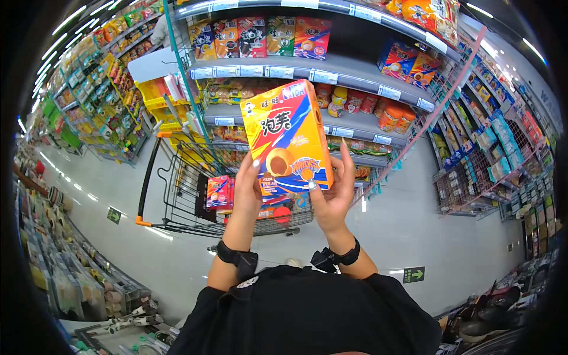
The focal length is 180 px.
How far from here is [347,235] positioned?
30.4 cm

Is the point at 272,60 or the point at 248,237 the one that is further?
the point at 272,60

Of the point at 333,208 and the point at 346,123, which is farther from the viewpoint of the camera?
the point at 346,123

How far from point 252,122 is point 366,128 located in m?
0.64

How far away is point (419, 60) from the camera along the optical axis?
1.498 ft

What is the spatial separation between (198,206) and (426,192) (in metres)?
2.13

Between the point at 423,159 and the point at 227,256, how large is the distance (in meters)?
2.34

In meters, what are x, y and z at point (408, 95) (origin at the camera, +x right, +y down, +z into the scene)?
(0.438, -0.301, 0.522)

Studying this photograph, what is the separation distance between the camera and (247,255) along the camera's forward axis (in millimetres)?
307

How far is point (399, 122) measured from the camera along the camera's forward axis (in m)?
0.70

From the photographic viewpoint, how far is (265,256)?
1.38m

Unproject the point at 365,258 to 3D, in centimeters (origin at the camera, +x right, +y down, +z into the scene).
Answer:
(16.2, 17.6, 34.3)

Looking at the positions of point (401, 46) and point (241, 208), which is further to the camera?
point (401, 46)

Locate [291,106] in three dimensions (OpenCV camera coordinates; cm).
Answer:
(0.2, -9.7, 24.1)

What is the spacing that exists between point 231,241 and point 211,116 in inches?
24.77

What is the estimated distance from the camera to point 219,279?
11.86 inches

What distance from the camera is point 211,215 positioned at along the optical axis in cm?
86.9

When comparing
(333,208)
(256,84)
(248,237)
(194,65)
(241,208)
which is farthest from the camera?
(256,84)

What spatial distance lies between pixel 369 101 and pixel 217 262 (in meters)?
0.85

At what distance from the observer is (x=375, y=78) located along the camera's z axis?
53.4 cm

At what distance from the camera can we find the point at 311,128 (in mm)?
238

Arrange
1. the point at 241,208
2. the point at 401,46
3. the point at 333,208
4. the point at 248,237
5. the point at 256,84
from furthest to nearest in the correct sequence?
1. the point at 256,84
2. the point at 401,46
3. the point at 248,237
4. the point at 241,208
5. the point at 333,208

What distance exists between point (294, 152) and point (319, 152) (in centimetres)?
3.6
